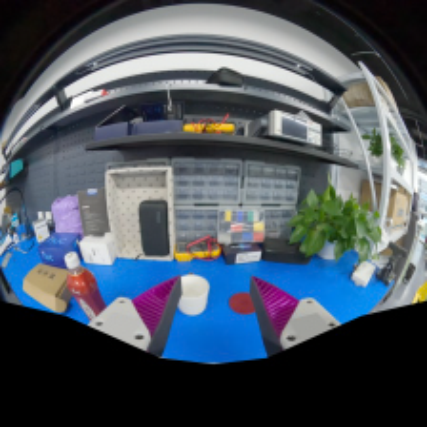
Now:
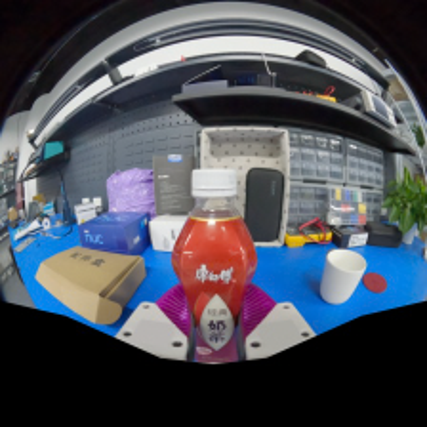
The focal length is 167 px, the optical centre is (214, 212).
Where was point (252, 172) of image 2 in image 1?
[142, 205]
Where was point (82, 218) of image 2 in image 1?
[39, 233]
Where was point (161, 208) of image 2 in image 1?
[86, 231]
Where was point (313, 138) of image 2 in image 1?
[206, 166]
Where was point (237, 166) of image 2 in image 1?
[136, 196]
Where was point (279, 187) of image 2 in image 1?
[163, 216]
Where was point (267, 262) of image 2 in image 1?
[154, 274]
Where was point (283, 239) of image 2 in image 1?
[172, 255]
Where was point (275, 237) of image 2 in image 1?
[167, 253]
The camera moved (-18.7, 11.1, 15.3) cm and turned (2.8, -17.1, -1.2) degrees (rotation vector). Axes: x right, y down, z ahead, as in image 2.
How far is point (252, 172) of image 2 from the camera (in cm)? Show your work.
In image 1: (142, 205)
Lens distortion: too large to triangulate
Depth by eye ≈ 44.1 cm
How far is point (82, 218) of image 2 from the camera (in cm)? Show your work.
In image 1: (39, 233)
Lens distortion: too large to triangulate
Depth by eye ≈ 66.4 cm
